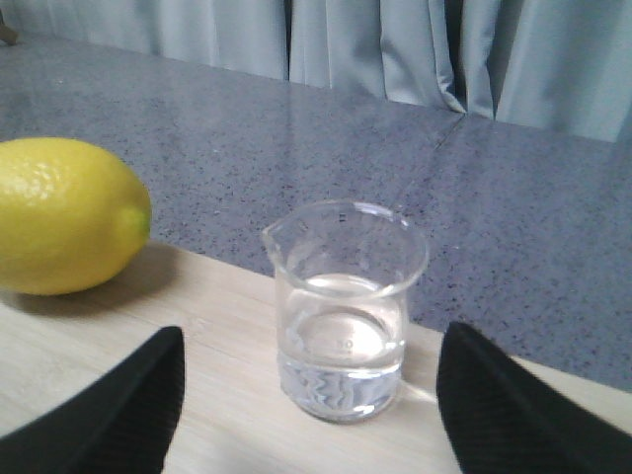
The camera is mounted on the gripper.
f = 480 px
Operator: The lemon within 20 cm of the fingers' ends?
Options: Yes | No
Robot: Yes
